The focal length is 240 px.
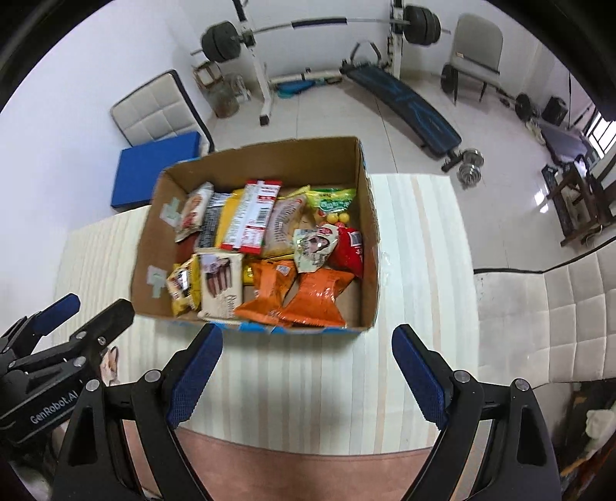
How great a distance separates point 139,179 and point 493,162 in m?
2.033

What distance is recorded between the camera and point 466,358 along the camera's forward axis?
28.4 centimetres

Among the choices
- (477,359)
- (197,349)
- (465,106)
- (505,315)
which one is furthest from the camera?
(465,106)

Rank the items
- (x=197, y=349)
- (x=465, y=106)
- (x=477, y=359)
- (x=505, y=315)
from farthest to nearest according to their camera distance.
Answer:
(x=465, y=106) > (x=505, y=315) > (x=477, y=359) > (x=197, y=349)

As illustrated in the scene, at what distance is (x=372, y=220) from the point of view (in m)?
0.257

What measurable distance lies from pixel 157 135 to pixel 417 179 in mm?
1105

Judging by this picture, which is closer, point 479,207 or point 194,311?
point 194,311

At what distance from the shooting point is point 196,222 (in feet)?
1.127

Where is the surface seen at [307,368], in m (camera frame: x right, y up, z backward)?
(0.000, -0.154, -0.319)

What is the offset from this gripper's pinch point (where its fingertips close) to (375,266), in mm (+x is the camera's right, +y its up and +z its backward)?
(69, 32, -110)

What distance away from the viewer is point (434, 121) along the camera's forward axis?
112.6 cm

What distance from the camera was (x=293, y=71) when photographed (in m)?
1.476

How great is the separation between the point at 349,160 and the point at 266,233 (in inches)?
6.48

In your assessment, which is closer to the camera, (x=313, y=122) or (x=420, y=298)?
(x=420, y=298)

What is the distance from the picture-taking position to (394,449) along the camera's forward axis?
0.260m

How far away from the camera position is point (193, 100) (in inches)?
51.50

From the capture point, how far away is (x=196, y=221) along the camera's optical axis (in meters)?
0.344

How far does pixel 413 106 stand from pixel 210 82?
144.0 centimetres

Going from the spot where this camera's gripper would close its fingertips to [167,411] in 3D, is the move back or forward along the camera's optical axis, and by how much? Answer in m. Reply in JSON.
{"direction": "back", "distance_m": 0.073}

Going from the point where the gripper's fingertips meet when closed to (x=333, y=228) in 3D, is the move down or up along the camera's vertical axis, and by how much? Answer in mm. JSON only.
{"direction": "up", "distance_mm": 81}

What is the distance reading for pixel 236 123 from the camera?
5.191ft

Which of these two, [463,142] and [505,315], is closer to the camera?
[505,315]

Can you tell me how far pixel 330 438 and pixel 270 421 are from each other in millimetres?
94

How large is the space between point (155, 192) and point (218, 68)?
168.0 centimetres

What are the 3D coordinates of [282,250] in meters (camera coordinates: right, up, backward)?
(-0.035, 0.015, -0.332)

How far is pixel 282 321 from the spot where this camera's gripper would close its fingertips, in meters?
0.182

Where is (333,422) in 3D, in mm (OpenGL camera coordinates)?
(39, -235, -288)
